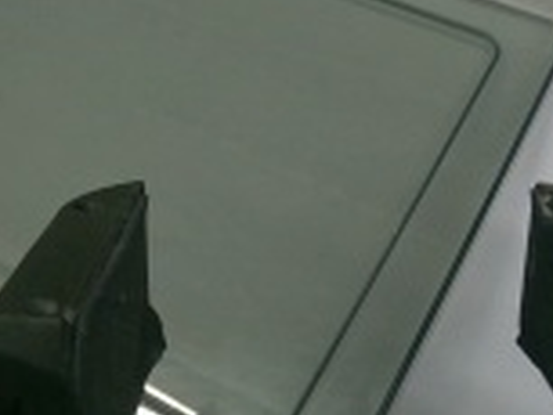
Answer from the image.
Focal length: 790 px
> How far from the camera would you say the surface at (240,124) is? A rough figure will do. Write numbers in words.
Seven inches
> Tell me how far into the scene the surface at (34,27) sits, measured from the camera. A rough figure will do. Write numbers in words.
Eight inches
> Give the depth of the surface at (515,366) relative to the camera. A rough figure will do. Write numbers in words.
Six inches
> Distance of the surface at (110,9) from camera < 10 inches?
Yes
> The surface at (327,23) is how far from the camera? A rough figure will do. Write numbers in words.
Seven inches
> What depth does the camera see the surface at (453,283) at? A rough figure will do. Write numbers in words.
Six inches
